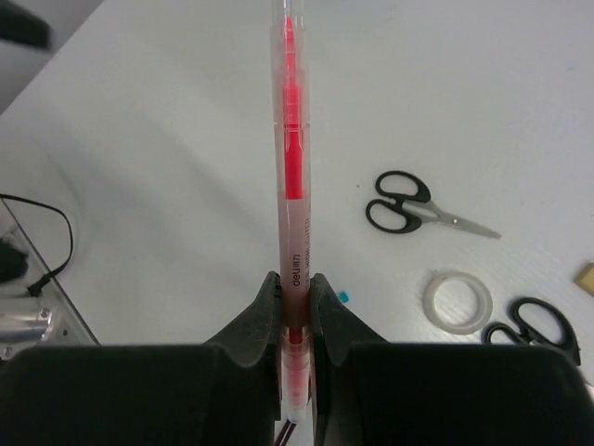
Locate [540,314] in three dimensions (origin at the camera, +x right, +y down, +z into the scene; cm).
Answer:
(19.1, 7.1, 28.8)

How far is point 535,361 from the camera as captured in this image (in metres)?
0.033

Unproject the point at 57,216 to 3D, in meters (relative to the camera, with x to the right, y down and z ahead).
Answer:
(-0.297, -0.010, 0.438)

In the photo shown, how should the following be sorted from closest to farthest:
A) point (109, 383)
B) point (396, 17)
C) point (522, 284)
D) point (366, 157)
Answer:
point (109, 383) < point (522, 284) < point (366, 157) < point (396, 17)

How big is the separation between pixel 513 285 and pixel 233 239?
25.8cm

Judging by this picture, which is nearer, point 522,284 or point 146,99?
point 522,284

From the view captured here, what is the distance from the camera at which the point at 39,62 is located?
51.1 cm

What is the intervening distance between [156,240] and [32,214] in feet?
0.619

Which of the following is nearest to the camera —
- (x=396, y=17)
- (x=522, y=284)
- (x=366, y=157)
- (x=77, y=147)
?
(x=522, y=284)

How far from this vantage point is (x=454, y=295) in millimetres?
309

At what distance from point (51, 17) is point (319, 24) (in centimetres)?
42.7

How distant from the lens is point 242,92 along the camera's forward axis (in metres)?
0.408

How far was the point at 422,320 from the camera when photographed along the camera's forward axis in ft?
1.020

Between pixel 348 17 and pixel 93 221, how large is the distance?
0.370 m

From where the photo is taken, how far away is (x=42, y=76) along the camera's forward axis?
0.500 metres

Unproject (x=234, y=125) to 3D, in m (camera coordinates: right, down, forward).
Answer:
(-0.074, -0.110, 0.401)

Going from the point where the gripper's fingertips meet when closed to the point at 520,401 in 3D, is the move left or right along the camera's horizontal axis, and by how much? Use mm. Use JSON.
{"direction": "right", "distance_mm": 21}

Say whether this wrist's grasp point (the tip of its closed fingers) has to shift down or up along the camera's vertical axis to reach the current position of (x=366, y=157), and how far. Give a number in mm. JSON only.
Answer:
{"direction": "up", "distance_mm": 89}

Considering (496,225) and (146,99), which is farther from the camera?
(146,99)

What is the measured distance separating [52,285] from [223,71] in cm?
31.6

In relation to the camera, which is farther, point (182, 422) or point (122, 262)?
point (122, 262)

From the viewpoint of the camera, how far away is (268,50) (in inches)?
16.22

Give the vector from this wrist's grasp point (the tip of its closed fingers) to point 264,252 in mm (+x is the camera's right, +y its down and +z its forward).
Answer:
(-35, 3, 212)

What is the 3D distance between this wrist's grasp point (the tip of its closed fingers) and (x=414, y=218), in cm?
20.8

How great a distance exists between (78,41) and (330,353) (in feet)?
1.957

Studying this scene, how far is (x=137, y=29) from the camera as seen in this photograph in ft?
1.550

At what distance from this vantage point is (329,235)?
34.7 centimetres
